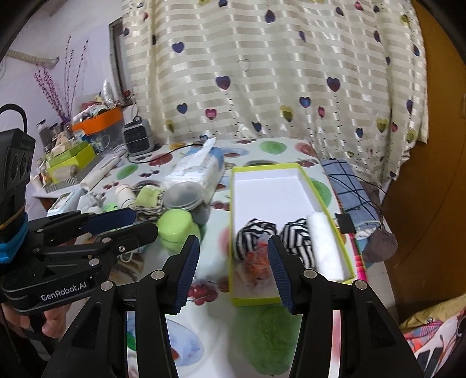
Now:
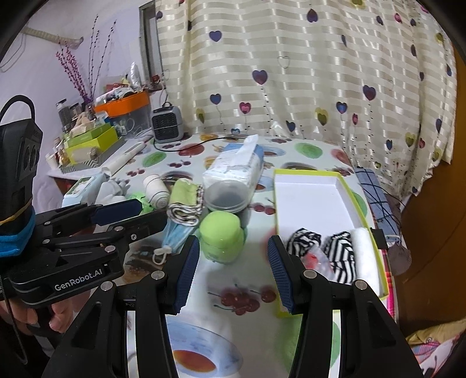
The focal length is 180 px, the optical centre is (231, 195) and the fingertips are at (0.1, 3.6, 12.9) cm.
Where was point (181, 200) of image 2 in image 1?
[143, 204]
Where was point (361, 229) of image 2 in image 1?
[316, 214]
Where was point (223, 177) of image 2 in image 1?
[181, 179]
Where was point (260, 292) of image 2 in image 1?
[217, 283]
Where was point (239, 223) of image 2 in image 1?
[191, 218]
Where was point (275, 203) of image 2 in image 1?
[232, 199]
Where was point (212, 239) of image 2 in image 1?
[167, 234]
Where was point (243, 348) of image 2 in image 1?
[203, 337]
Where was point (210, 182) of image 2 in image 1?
[170, 186]
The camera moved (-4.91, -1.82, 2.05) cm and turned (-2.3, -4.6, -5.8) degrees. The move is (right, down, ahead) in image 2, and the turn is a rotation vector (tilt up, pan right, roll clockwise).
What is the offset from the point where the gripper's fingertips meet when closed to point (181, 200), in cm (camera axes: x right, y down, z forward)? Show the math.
In image 1: (143, 204)
Lens distortion: too large to triangulate
Estimated depth ≈ 26.0 cm
Right of the camera ≈ -7.4 cm
Down from the camera ≈ 0.9 cm
Offset = (right, down, depth) − fingertips = (-7.4, 0.9, 26.0) − (0.1, 3.6, 12.9) = (-7.5, -2.7, 13.1) cm
If I closed now, would that point be between the fingertips? no
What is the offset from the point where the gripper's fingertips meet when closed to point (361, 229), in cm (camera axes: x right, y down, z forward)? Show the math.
In image 1: (316, 214)
Lens distortion: too large to triangulate
Estimated depth ≈ 20.1 cm
Right of the camera ≈ 18.3 cm
Down from the camera ≈ 4.9 cm
Offset = (right, down, depth) − fingertips = (18.3, 4.9, 20.1) − (0.1, 3.6, 12.9) = (18.2, 1.3, 7.2) cm
If I closed now, would that point be between the fingertips? no
